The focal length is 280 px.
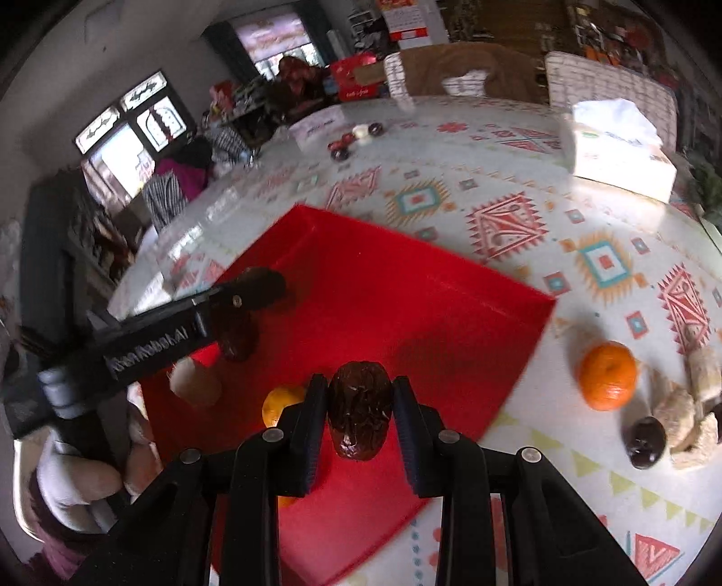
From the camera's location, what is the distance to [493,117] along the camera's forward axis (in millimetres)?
331

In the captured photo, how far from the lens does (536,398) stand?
0.123 m

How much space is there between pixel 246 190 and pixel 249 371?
15.10 inches

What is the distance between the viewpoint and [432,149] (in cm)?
30.8

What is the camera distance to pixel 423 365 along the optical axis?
156 millimetres

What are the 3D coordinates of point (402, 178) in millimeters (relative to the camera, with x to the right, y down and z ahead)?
(52, -150, 284)

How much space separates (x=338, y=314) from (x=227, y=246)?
226mm

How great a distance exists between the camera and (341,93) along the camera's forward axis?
80.84 inches

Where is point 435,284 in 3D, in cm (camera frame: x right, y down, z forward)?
(5.3, -1.8, 18.2)

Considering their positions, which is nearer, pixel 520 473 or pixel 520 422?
pixel 520 473

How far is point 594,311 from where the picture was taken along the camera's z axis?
13.2cm

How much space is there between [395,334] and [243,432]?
0.406 feet

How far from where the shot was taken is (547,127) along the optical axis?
0.276 metres

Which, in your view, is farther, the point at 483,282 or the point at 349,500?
the point at 483,282

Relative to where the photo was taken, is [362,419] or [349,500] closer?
[362,419]

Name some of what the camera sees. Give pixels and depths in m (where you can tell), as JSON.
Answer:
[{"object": "dark round fruit", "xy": [645, 440]}, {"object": "patterned tablecloth", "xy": [497, 189], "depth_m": 0.225}, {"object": "wrinkled date", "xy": [360, 401], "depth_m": 0.105}, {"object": "pale fruit", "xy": [196, 383], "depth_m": 0.177}]

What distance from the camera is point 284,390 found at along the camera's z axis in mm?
145

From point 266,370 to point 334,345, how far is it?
0.180ft
